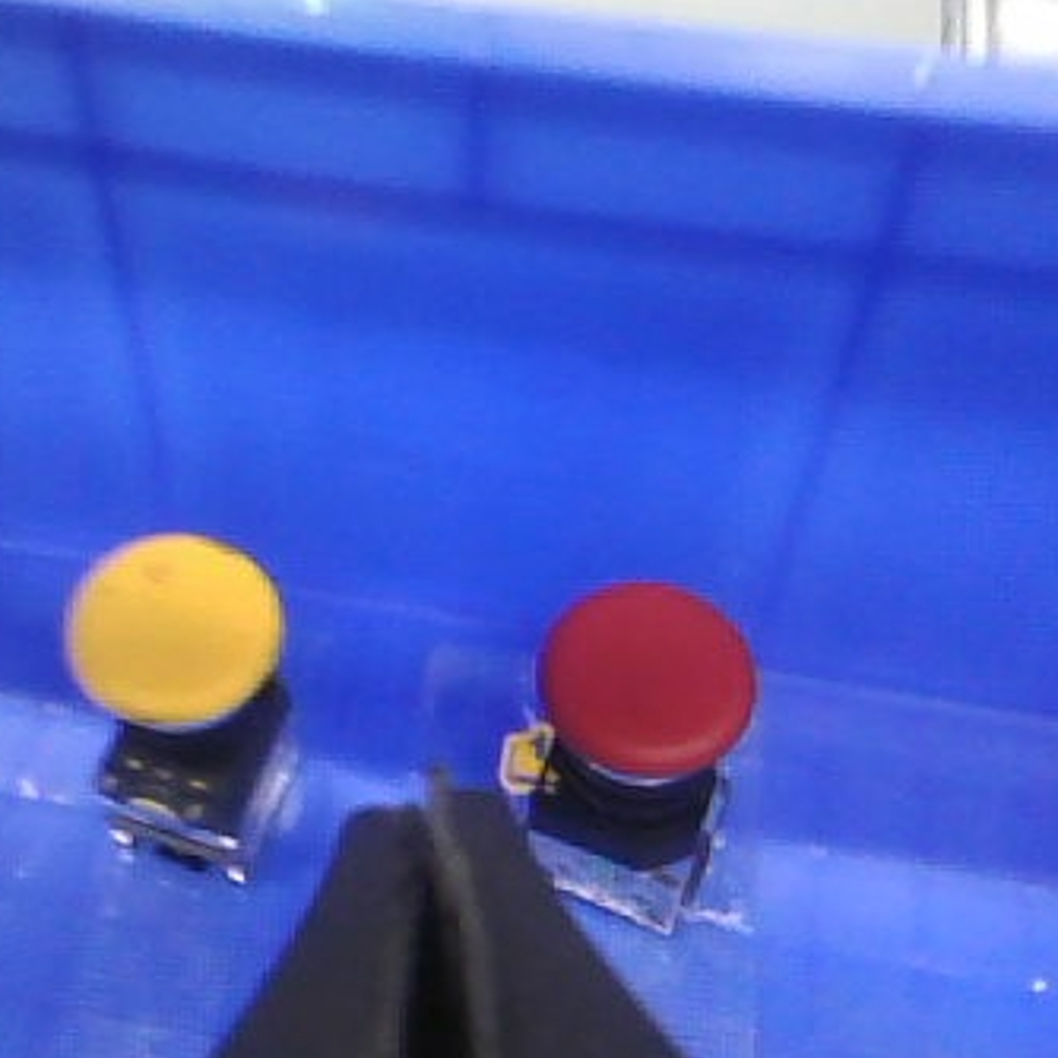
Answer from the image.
Which side of the orange-yellow domed button located at (172, 622) is the midpoint between the dark red domed button located at (644, 669) and the orange-yellow domed button located at (172, 622), right or left? -> right
Which side of the orange-yellow domed button located at (172, 622), left or right, should a spoon go if it must sit between the orange-yellow domed button located at (172, 622) and the dark red domed button located at (644, 669) in the picture? -> right
